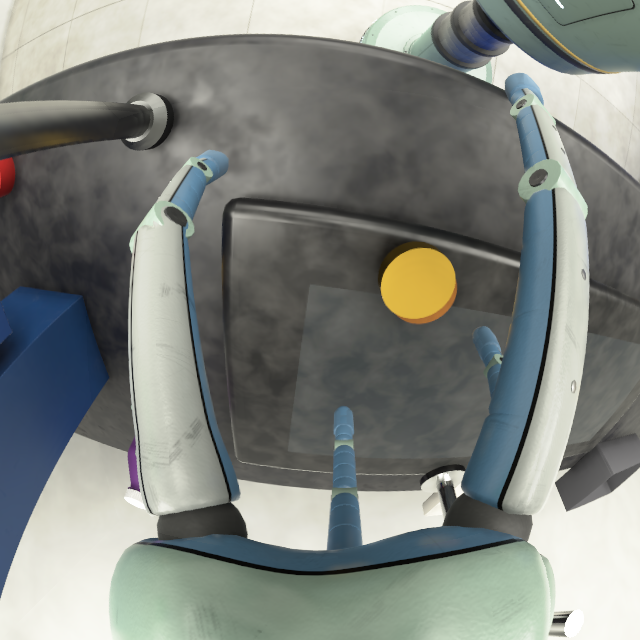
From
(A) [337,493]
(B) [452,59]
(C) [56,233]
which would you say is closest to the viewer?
(A) [337,493]

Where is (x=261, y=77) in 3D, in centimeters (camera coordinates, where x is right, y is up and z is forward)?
(-5.6, 23.0, 21.3)

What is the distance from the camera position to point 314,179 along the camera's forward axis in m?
0.27

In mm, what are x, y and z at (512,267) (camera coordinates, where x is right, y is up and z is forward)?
(212, 58, 277)

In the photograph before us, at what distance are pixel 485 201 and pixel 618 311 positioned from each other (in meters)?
0.31

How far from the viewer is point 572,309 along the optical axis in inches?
1.41

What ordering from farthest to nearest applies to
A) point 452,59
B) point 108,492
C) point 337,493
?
1. point 108,492
2. point 452,59
3. point 337,493

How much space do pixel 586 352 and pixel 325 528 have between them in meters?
1.05

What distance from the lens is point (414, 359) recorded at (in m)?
0.35

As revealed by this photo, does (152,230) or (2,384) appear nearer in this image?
(152,230)

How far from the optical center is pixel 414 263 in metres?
0.24

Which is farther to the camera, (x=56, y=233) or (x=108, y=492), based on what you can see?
(x=108, y=492)

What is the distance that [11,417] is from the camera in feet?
0.66

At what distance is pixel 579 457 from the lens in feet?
2.08

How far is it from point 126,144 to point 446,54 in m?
0.69

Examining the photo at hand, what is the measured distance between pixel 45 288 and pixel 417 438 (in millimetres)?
662

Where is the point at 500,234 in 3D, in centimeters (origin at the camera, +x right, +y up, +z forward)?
(21.0, 9.9, 29.2)

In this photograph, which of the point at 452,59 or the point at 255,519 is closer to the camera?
the point at 452,59

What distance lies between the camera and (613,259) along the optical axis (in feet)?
0.95

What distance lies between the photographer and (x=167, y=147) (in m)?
0.25

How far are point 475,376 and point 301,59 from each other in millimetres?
427

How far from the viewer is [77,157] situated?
0.24 meters

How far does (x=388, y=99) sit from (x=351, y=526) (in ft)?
1.07
